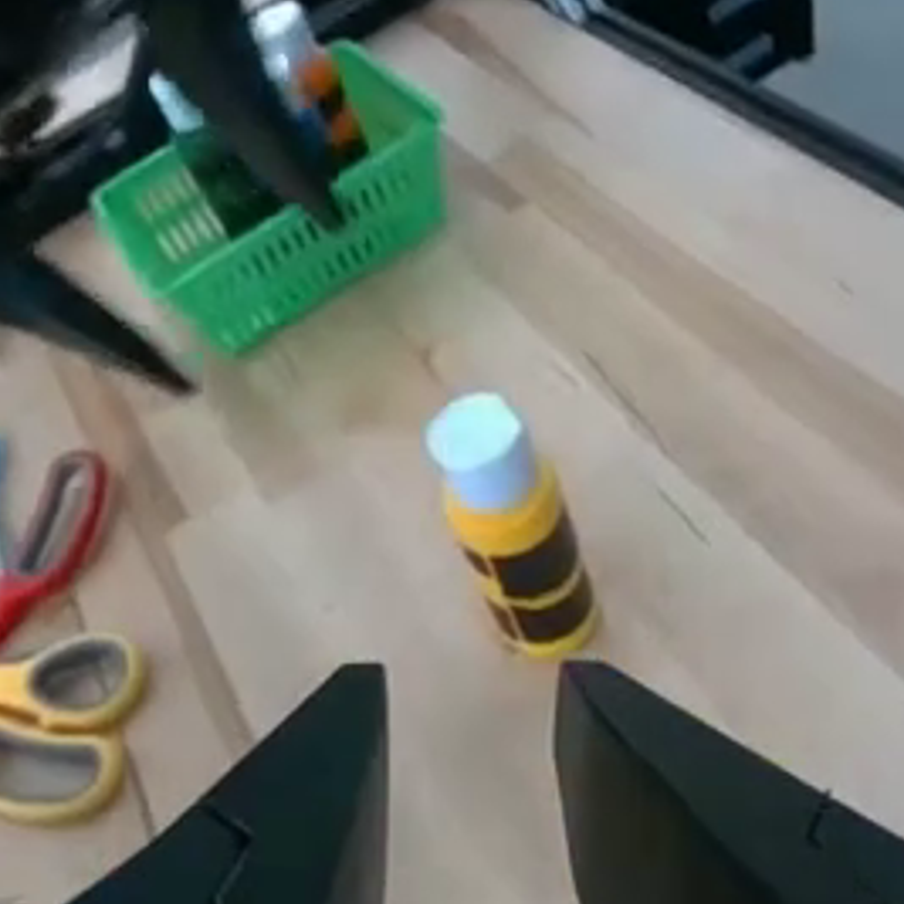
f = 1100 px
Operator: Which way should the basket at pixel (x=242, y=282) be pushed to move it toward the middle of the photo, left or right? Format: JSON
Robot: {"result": "right"}
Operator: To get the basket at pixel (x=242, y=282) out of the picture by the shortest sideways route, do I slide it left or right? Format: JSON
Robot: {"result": "left"}
